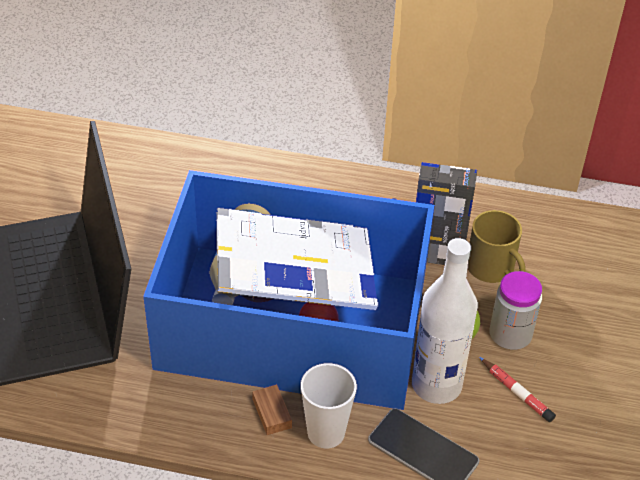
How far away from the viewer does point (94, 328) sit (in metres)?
1.849

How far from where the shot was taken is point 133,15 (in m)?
3.927

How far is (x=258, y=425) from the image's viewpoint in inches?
68.96

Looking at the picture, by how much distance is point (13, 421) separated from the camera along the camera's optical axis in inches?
68.72

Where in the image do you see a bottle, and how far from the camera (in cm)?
(445,330), 166.1 cm

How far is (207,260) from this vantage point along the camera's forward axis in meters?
1.963

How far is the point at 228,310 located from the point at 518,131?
179.9cm

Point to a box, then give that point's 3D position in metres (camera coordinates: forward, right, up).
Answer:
(447, 204), at (1.871, 0.197, 0.055)

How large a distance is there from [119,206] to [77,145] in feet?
0.573

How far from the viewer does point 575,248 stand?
2.006 m

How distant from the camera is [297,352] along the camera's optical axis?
1.721m

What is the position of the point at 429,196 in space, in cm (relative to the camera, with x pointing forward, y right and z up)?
(186.6, 16.9, 6.7)

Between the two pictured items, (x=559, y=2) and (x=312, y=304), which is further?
(x=559, y=2)

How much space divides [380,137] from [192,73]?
0.635 meters

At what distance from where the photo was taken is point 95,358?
181.1 centimetres

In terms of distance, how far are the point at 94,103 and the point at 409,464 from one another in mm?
2207

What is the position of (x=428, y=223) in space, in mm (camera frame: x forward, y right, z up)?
(1801, 161, 25)

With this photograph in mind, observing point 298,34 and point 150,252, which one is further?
point 298,34
